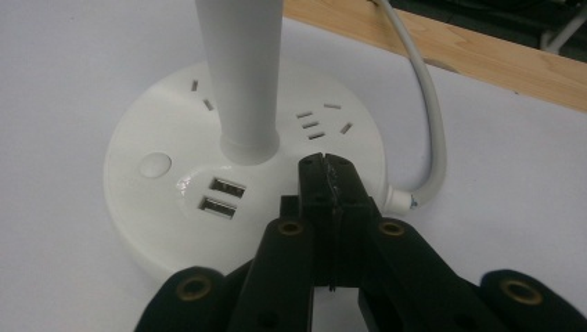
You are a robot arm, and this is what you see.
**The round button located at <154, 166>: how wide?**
12 mm

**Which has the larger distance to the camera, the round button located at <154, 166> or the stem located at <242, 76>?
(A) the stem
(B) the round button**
(B) the round button

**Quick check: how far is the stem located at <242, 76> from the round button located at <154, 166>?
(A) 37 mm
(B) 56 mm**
(B) 56 mm

